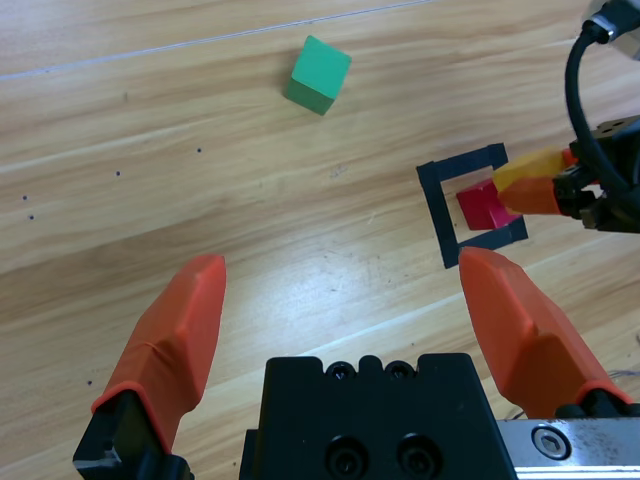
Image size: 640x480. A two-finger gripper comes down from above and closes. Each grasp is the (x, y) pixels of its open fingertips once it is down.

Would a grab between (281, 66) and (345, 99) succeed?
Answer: Yes

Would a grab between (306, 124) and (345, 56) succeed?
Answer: Yes

